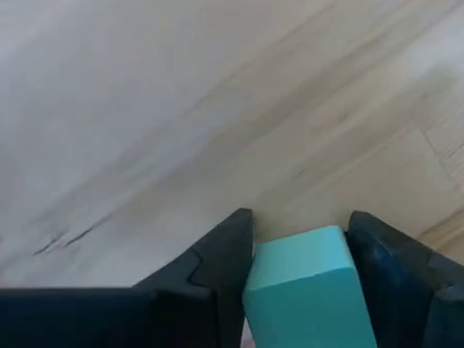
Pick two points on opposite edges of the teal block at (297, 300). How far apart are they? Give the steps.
True size ≈ 2.8 cm
Opposite edges: (246, 314), (360, 284)
Size in the image = √((360 − 246)² + (314 − 284)²) = 118 px
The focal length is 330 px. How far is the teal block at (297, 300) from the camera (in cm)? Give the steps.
Distance = focal length × true size ÷ size in the image = 330 × 2.8 ÷ 118 = 7.8 cm
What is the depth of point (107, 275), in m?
0.12
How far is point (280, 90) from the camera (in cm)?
10.5
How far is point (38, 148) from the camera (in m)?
0.11
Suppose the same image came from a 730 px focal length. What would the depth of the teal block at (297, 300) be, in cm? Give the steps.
Distance = focal length × true size ÷ size in the image = 730 × 2.8 ÷ 118 = 17.3 cm
